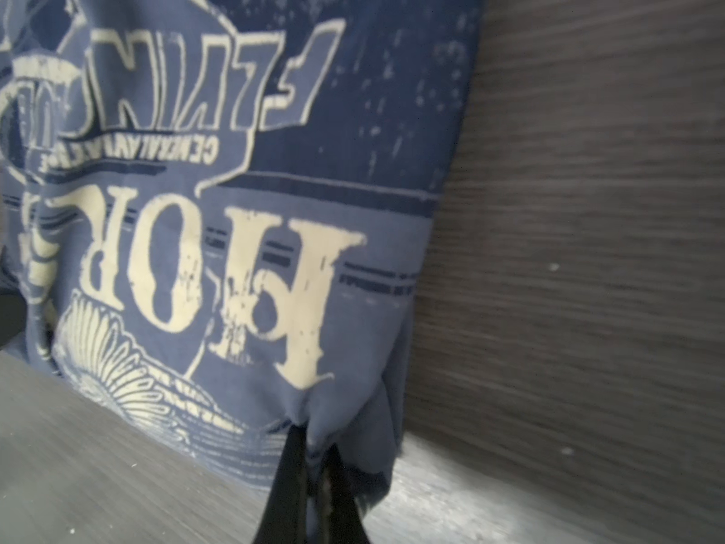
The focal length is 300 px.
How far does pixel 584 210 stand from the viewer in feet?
0.271

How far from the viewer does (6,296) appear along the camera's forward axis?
5.15 inches

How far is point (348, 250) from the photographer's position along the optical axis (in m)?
0.079

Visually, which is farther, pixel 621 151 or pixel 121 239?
pixel 121 239

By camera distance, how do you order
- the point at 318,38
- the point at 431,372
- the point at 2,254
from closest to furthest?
the point at 318,38 < the point at 431,372 < the point at 2,254

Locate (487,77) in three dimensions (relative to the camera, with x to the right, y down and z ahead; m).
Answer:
(0.033, -0.049, 0.087)

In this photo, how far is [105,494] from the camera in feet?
0.633

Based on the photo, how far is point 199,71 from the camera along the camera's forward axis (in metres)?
0.086

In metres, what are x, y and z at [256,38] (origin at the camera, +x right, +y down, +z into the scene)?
(-0.029, -0.059, 0.081)

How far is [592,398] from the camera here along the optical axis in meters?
0.084

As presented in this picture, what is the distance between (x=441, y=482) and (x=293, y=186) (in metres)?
0.098

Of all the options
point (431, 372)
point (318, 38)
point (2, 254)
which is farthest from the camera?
point (2, 254)

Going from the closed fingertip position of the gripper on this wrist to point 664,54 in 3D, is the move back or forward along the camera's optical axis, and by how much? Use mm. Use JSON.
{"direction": "back", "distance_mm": 19}

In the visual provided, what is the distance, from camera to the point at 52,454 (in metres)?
0.226

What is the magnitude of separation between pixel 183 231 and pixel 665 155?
0.126 metres

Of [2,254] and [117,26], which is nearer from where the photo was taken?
[117,26]

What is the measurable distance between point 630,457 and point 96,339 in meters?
0.179

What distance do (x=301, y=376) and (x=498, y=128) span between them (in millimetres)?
84

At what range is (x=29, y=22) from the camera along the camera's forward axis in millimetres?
109

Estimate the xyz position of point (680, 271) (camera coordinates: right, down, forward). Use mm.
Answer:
(71, 0, 76)

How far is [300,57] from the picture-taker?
76 millimetres

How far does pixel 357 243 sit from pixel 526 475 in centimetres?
7.9

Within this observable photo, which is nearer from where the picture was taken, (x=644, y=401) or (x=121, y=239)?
(x=644, y=401)

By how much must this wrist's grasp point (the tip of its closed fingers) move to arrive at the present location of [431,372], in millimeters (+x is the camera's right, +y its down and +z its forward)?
(31, -21, 6)

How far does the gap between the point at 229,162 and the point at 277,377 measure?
59 mm

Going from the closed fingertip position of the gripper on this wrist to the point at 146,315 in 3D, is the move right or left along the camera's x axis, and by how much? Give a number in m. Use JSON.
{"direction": "left", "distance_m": 0.068}

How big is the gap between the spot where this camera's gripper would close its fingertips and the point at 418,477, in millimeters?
32
